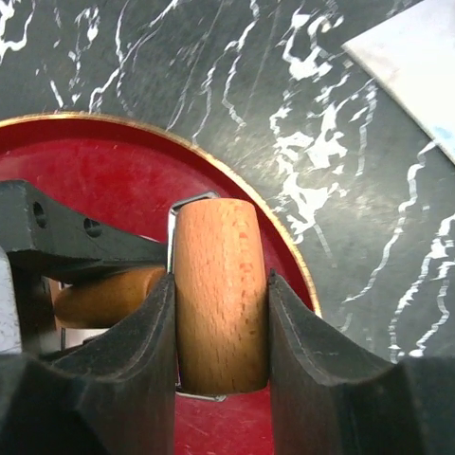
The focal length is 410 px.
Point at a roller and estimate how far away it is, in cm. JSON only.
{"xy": [219, 269], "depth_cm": 12.6}
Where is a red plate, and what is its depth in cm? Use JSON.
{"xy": [116, 168], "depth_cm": 25.8}
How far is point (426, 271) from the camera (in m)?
0.27
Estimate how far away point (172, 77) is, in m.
0.26
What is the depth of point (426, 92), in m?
0.26
